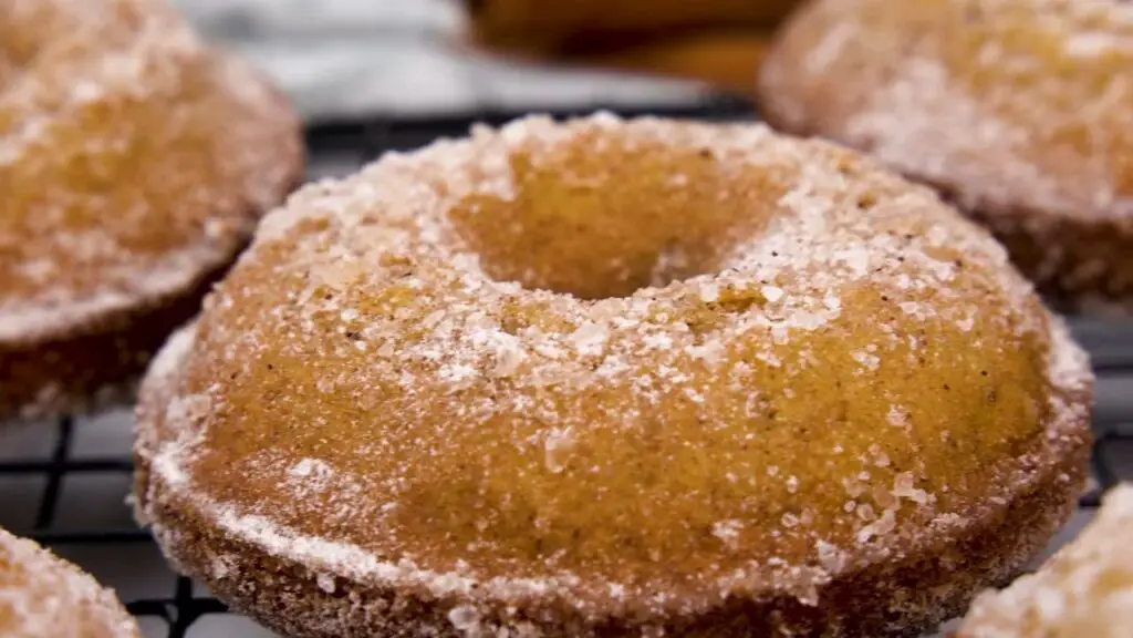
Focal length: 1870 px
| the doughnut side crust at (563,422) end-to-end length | 0.08 meters. |
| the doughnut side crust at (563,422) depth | 0.15 meters. |
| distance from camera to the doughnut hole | 0.17 meters. |
